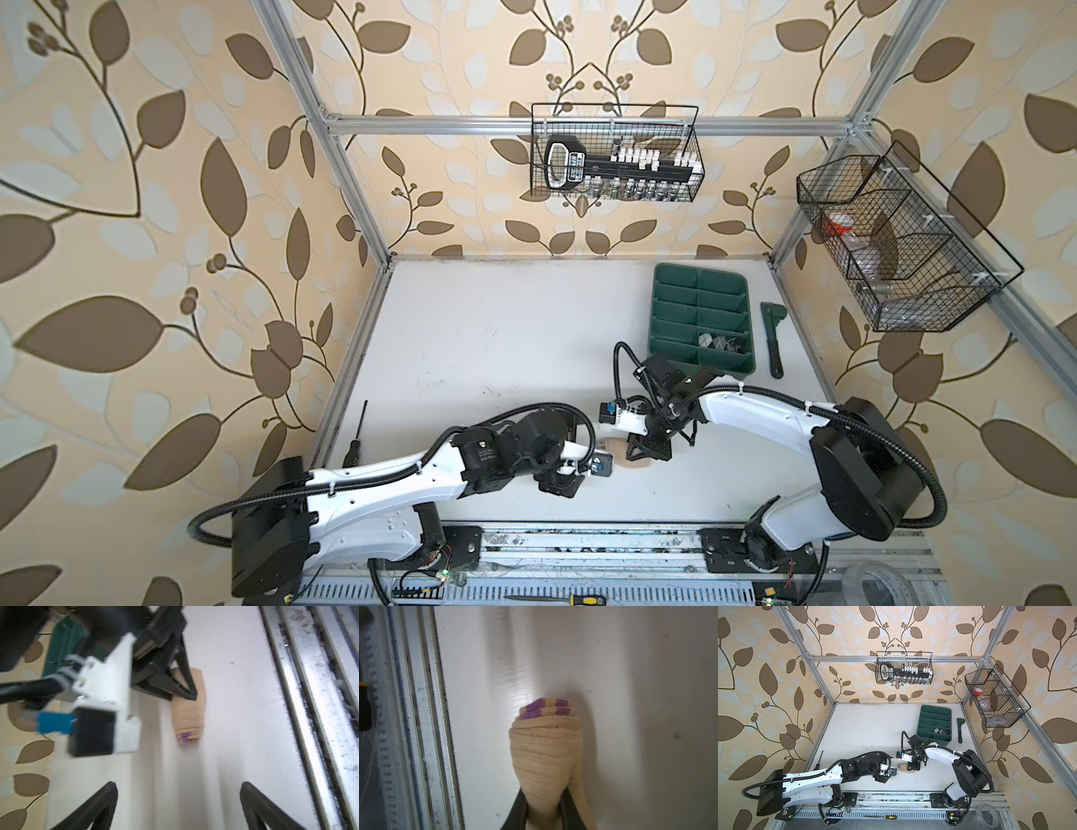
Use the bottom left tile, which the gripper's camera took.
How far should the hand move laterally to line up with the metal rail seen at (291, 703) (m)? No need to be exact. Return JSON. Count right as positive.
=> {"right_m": 0.14}
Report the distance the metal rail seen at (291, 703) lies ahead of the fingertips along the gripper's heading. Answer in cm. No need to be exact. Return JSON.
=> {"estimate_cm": 8}
